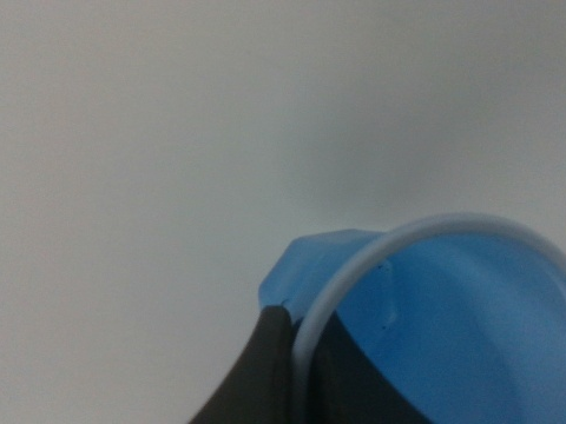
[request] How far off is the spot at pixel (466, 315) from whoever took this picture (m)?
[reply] 0.19 metres
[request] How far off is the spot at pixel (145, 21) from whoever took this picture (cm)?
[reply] 21 centimetres
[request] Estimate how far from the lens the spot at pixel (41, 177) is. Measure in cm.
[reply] 22 centimetres
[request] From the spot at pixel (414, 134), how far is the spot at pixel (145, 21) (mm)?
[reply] 119 millimetres
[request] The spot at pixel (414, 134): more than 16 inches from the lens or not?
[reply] nope
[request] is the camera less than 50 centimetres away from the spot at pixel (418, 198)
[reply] yep
